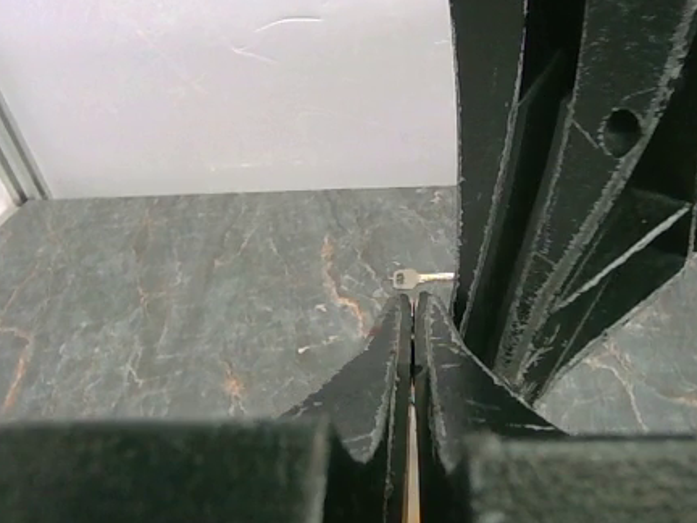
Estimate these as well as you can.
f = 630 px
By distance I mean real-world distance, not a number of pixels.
Euclidean the spot at pixel (133, 339)–the spot at pixel (310, 334) ... 146 mm
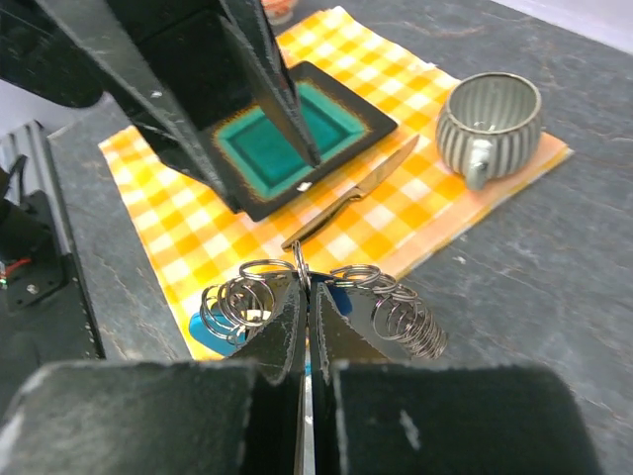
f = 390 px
Euclidean the spot at pixel (103, 333)–the spot at pixel (377, 61) ... 502 mm
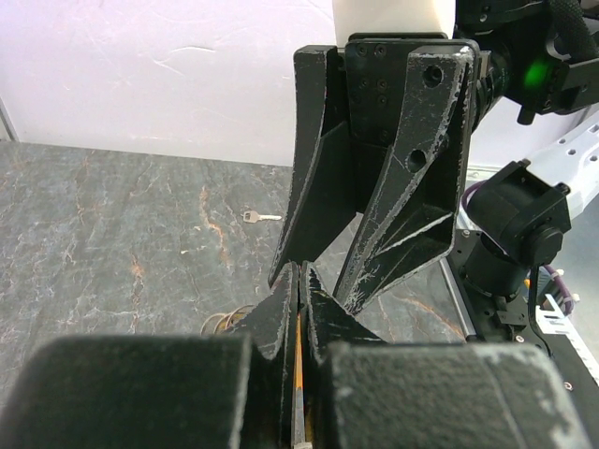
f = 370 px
Euclidean the spot at pixel (120, 76)–the spot at pixel (272, 239) ... 386 mm
